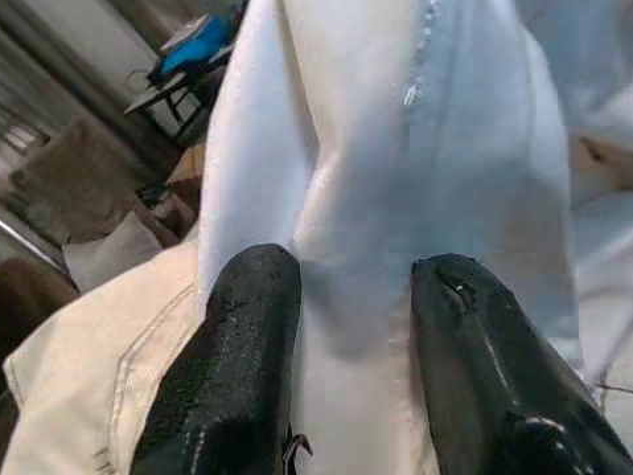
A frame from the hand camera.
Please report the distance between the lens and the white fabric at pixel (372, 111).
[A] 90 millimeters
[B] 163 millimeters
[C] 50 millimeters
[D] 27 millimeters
A

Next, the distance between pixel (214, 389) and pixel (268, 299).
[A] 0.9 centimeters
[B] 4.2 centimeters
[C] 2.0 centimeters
C

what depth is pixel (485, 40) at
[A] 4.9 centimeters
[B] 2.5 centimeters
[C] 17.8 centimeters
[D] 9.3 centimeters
D

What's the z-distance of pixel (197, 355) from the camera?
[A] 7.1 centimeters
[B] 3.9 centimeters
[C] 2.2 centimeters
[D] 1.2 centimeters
A

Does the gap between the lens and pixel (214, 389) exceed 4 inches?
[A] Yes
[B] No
B

